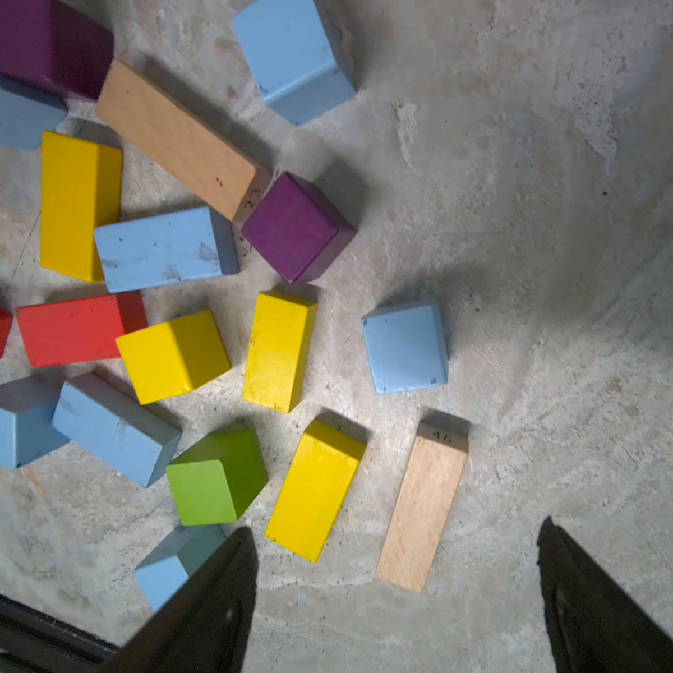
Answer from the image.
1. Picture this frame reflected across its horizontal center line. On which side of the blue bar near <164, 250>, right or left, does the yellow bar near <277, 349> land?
Right.
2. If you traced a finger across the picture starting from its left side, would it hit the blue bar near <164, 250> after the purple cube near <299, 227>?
No.
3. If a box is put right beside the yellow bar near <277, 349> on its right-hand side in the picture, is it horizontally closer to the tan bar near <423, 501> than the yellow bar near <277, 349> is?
Yes.
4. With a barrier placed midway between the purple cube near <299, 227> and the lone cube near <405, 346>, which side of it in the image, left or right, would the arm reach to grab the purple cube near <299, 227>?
Left.
